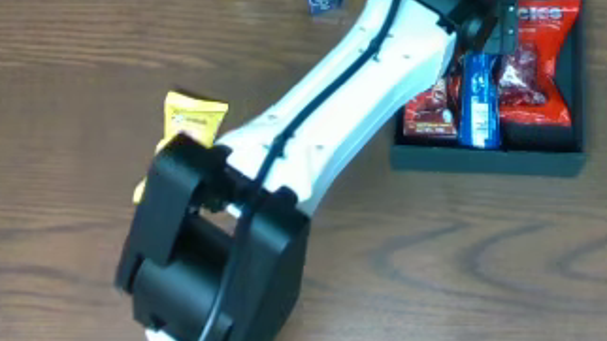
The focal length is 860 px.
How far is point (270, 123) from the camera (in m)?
0.501
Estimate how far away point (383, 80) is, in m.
0.535
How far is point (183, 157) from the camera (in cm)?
47.2
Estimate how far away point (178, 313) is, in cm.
49.6
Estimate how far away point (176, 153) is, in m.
0.473
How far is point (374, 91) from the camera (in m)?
0.529
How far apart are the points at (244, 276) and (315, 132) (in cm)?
9.2
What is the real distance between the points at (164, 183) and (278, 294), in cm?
9.1
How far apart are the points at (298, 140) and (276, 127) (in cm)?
1.6
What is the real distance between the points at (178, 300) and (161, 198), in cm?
6.4
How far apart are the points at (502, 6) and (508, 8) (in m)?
0.022
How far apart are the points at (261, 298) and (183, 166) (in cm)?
8.3
